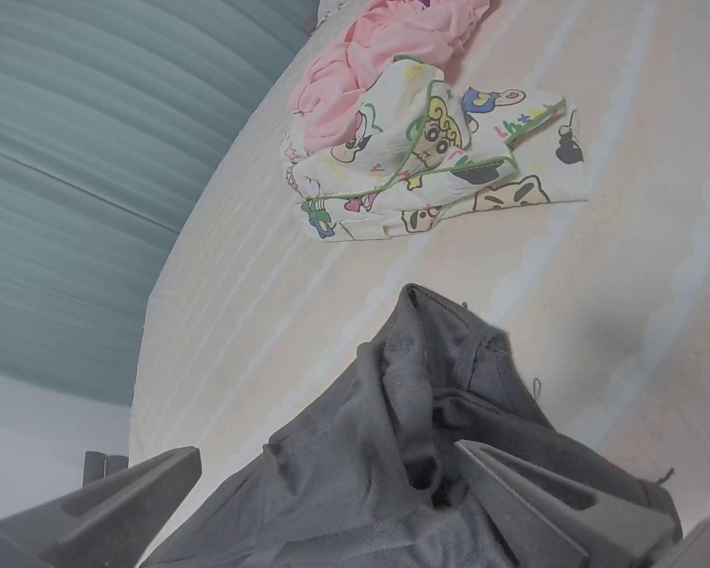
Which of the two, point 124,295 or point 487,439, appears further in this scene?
point 124,295

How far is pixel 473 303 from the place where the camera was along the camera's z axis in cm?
15.9

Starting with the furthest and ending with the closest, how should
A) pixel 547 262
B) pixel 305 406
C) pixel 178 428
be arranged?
pixel 178 428 > pixel 305 406 > pixel 547 262

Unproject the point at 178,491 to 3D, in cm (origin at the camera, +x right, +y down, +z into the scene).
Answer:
(-5.4, 6.4, 6.1)

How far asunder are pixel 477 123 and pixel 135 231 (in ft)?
5.539

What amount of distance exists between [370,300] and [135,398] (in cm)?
96.3

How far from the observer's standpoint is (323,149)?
0.731ft

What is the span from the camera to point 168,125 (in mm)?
1105

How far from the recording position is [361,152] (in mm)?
194

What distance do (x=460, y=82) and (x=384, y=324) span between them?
0.254 m

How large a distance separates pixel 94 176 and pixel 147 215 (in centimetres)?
35.8

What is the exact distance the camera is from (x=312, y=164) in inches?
9.34

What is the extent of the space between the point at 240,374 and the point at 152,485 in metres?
0.263

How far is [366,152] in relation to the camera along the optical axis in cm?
19.2

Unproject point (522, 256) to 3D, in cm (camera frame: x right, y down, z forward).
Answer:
(9.7, -1.7, 14.9)

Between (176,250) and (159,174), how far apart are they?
54.8cm

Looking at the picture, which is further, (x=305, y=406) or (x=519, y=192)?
(x=305, y=406)

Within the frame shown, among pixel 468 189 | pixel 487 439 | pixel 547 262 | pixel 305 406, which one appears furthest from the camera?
pixel 305 406

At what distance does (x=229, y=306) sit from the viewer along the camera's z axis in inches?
15.18

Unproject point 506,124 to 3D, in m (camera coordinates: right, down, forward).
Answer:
(0.101, -0.105, 0.160)

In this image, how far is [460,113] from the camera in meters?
0.174

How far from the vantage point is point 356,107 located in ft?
0.687

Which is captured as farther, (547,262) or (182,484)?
(547,262)
